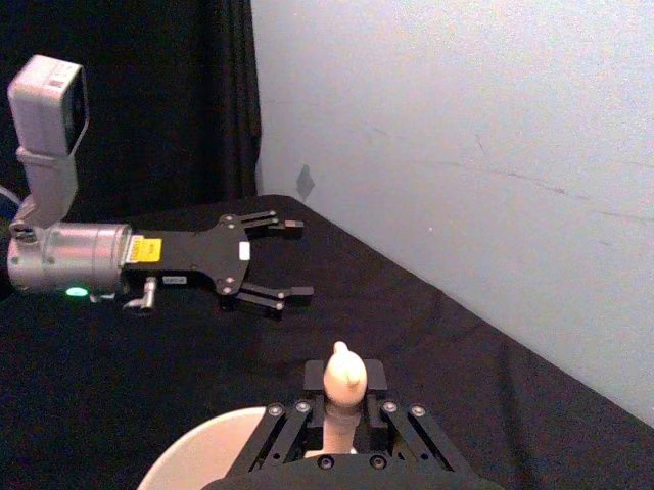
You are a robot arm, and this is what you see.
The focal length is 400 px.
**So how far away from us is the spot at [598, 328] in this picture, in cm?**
38.1

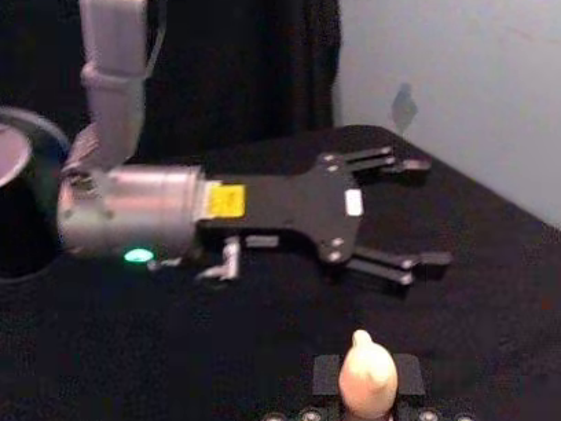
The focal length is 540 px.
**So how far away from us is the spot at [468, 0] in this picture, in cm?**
59.3

